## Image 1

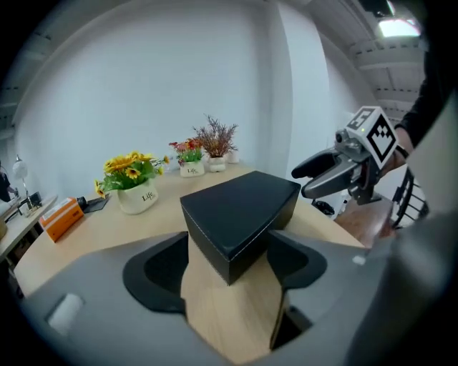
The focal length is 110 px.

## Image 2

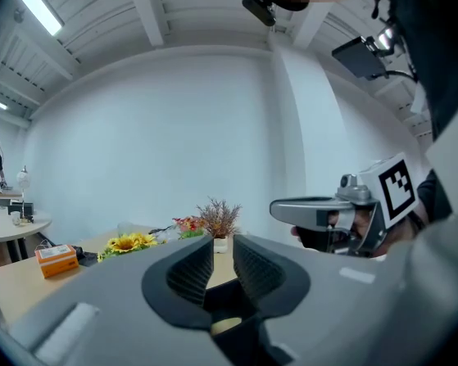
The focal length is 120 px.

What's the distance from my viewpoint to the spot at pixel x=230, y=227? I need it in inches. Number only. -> 24
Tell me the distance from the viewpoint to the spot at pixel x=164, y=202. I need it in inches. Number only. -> 35
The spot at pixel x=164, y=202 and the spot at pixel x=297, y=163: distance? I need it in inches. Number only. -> 41
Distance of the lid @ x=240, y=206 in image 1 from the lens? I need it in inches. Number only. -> 5
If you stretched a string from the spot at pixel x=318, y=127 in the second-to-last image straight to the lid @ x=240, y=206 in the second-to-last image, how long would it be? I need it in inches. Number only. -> 43
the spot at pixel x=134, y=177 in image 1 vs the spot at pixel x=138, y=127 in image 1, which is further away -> spot at pixel x=138, y=127 in image 1
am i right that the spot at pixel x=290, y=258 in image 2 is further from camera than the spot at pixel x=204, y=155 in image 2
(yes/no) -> no
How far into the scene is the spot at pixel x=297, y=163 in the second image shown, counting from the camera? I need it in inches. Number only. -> 33
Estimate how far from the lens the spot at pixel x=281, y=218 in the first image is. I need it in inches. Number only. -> 5
